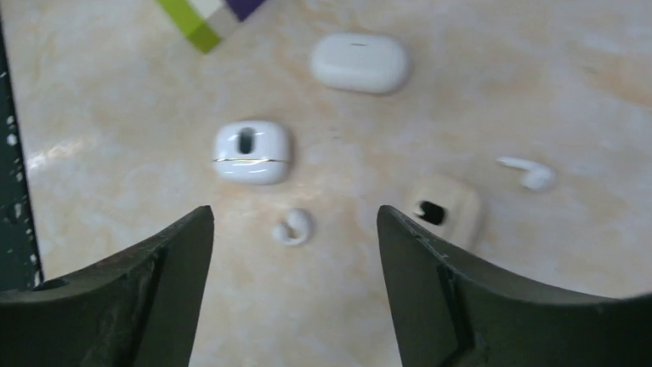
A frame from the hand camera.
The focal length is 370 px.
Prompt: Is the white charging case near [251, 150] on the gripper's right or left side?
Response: Left

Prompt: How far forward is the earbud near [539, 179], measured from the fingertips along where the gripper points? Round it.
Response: 6 centimetres

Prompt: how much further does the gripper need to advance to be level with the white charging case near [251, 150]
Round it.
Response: 9 centimetres

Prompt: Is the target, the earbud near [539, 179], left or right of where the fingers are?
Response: Right

